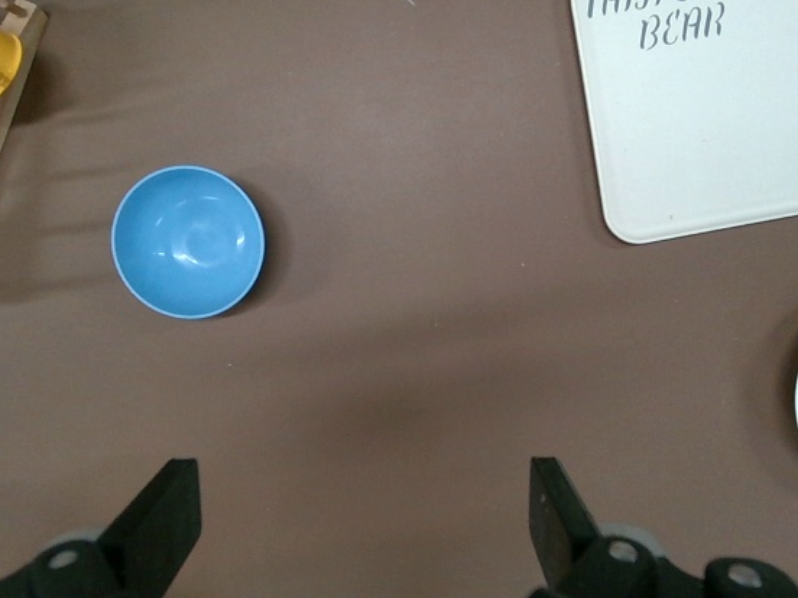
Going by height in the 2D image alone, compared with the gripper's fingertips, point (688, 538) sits lower.
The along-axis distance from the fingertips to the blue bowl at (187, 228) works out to 36.3 cm.
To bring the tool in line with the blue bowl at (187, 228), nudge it left.
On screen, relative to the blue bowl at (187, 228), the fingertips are lower.
